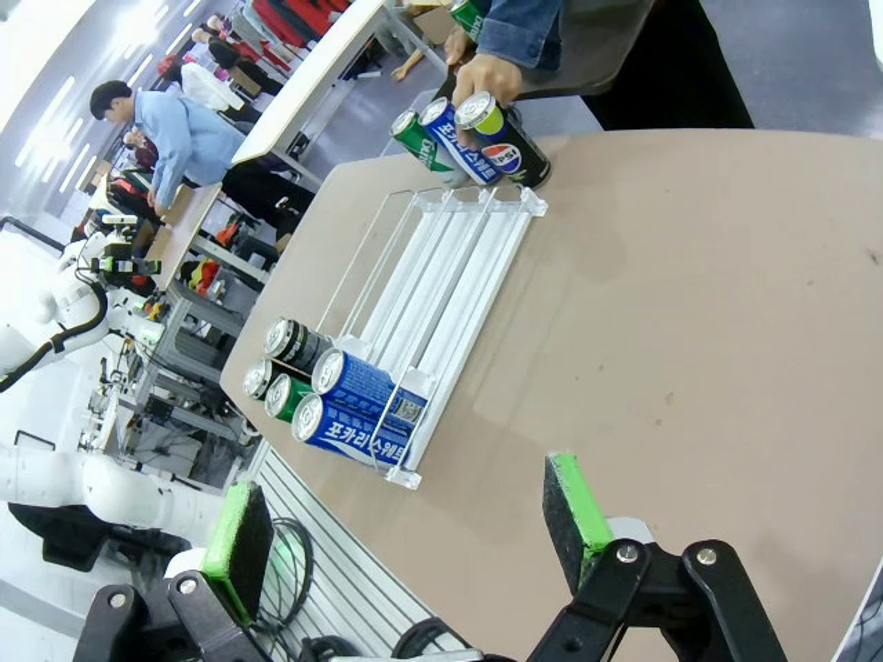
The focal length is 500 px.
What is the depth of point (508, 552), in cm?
44.5
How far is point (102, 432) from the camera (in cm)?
215.9
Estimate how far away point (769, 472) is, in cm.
32.0
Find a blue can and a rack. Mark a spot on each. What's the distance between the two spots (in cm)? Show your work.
Blue can: at (335, 428), depth ≈ 49.8 cm
Rack: at (415, 299), depth ≈ 68.9 cm
Difference across the image ≈ 16.3 cm
Depth difference = 68.9 - 49.8 = 19.1 cm
Total distance = √(difference across the image² + depth difference²) = √(16.3² + 19.1²) = 25.1 cm
